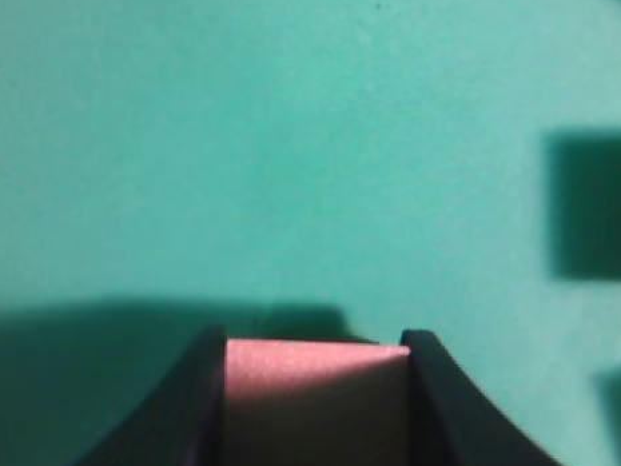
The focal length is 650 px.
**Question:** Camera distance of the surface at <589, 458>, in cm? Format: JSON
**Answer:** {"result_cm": 14.0}

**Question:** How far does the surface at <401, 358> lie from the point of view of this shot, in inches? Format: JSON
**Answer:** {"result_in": 4.1}

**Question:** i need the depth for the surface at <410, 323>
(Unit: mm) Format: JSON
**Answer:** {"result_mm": 138}

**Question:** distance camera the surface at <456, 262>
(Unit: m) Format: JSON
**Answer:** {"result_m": 0.136}

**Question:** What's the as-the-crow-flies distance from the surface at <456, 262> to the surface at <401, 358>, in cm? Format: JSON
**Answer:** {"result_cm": 3.7}

